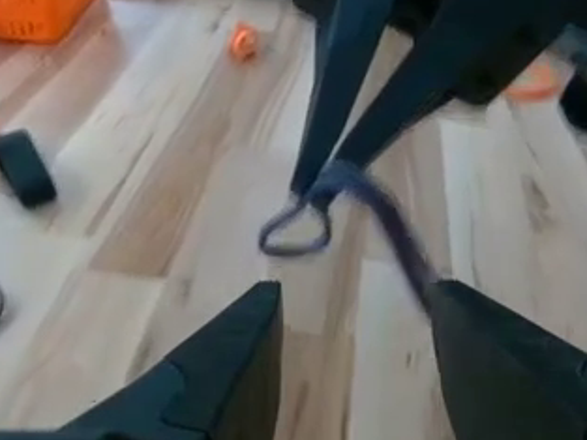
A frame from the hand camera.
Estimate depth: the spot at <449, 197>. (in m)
~0.34 m
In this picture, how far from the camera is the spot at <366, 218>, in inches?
~13 in
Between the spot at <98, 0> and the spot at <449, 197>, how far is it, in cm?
~37 cm
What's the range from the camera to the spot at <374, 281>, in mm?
~283 mm
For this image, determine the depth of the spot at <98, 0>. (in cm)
~53 cm
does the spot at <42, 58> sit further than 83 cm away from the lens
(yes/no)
No
